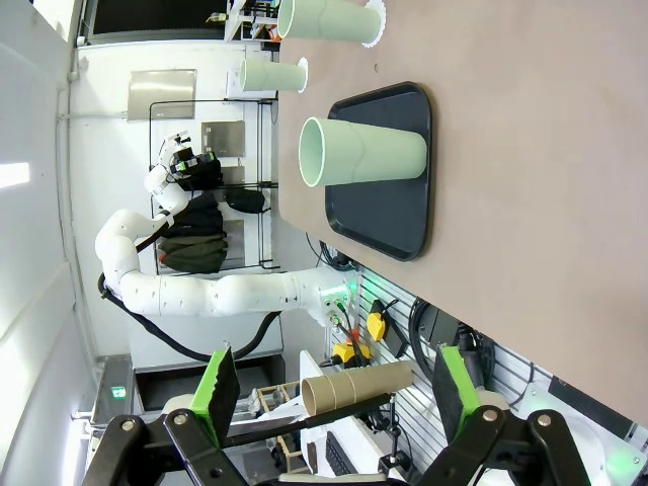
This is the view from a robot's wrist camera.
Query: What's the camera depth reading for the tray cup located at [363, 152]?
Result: 42.5 cm
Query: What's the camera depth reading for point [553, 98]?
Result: 28.1 cm
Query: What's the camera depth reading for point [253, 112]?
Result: 405.2 cm
